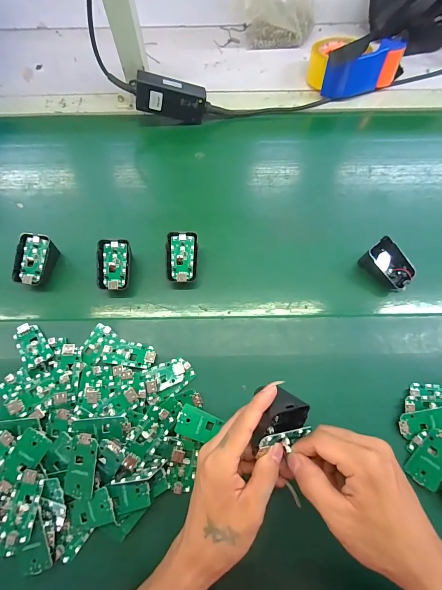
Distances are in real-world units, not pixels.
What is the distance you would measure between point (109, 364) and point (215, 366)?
13.0 cm

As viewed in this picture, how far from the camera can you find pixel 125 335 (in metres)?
0.367

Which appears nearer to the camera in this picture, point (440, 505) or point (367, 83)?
point (440, 505)

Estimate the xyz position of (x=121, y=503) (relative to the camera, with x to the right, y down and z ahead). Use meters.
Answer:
(-0.102, 0.214, 0.293)

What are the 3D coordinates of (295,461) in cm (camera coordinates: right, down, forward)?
(6.6, 14.6, 25.1)

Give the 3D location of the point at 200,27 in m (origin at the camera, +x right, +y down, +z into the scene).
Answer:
(-0.046, -0.600, 0.642)

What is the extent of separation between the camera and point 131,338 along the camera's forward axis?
1.199 feet

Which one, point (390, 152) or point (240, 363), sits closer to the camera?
point (240, 363)

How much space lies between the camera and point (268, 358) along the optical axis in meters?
0.364

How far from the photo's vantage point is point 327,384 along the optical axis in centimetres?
35.7

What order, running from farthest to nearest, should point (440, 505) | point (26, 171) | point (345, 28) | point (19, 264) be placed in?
point (345, 28) → point (26, 171) → point (19, 264) → point (440, 505)

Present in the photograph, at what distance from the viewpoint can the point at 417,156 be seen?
0.494 metres

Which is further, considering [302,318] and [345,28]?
[345,28]

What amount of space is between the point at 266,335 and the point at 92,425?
224 mm

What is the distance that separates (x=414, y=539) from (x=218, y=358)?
0.761 ft

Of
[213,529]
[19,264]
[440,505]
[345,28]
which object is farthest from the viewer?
[345,28]

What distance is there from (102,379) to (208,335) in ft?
0.453

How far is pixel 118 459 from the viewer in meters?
0.295

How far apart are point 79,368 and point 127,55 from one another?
19.17 inches

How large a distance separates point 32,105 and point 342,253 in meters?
0.637

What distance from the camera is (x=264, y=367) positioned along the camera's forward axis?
362 mm

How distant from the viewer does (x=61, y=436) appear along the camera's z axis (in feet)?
1.010

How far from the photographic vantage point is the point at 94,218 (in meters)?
0.463
